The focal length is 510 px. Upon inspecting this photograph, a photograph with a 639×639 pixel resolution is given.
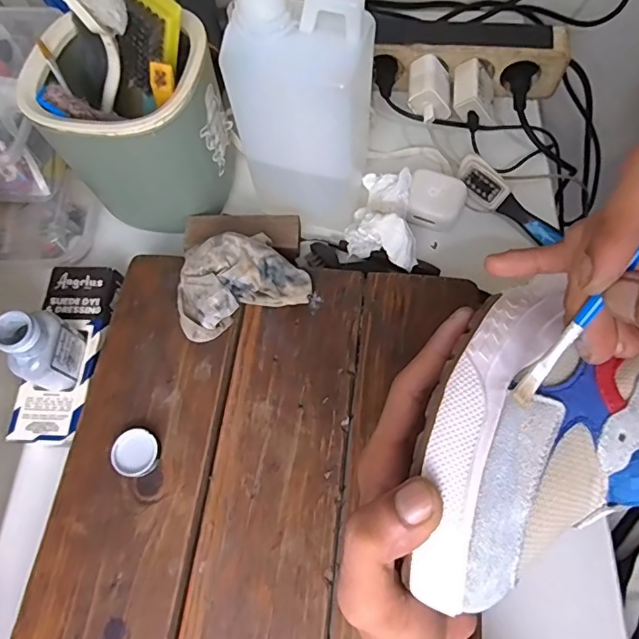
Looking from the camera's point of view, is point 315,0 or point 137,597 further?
point 137,597

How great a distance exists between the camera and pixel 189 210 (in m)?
0.423

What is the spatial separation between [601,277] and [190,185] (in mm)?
319

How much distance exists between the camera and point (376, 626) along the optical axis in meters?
0.202

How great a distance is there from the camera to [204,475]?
0.352m

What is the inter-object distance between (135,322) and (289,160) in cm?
17.1

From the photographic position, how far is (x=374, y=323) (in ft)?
1.263

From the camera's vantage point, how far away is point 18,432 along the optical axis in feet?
1.245

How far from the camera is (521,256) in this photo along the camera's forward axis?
23.9cm

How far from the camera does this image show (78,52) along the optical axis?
380mm

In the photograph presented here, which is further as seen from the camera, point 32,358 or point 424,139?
point 424,139

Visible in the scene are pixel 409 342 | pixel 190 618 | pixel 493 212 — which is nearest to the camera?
pixel 190 618

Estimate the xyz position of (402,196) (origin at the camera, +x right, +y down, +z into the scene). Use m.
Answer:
(0.072, -0.106, 0.432)

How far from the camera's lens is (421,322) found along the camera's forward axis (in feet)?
1.254

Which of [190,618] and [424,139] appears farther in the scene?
[424,139]

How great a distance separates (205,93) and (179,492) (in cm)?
28.3

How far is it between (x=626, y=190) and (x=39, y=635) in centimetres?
39.7

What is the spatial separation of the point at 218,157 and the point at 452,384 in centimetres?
29.7

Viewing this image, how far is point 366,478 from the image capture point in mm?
258

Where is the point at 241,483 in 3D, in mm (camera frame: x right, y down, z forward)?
(-53, 111, 350)

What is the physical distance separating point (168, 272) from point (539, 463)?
30.5 centimetres

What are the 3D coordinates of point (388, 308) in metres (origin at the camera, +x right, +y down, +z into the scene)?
(0.053, -0.009, 0.388)

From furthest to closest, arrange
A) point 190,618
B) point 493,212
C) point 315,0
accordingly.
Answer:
point 493,212 > point 190,618 > point 315,0
